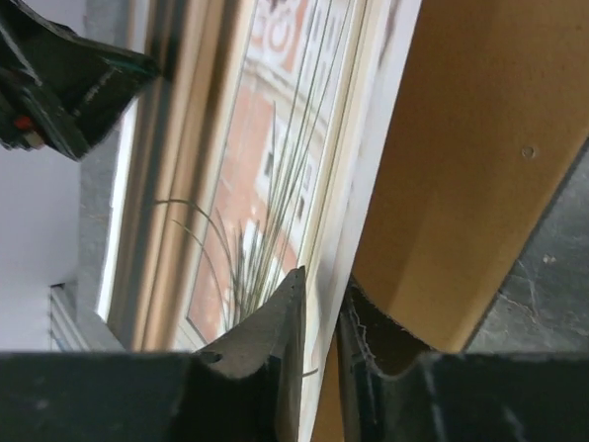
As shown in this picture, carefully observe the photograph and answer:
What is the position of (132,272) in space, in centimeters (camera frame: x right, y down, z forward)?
(-13.9, 4.5, 37.9)

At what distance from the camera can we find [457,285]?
16.0 cm

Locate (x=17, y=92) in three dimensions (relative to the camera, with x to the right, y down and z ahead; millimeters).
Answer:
(-139, -65, 225)

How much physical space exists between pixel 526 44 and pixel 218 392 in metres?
0.143

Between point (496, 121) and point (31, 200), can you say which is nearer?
point (496, 121)

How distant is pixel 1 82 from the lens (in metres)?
0.225

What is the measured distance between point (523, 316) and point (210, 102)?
202 mm

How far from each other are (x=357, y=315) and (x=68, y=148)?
209 mm

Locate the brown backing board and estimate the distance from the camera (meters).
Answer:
[480,139], 0.147 meters

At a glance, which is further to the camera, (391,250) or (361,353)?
(391,250)

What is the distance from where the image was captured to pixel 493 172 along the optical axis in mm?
145

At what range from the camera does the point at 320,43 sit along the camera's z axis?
0.602ft

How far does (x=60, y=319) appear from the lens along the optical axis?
1.850 ft

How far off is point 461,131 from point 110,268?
1.181ft

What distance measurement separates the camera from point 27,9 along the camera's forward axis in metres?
0.204

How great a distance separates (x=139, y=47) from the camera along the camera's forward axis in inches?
12.47

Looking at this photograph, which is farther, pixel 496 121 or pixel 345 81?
pixel 345 81

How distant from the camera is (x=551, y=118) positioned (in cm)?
13.0
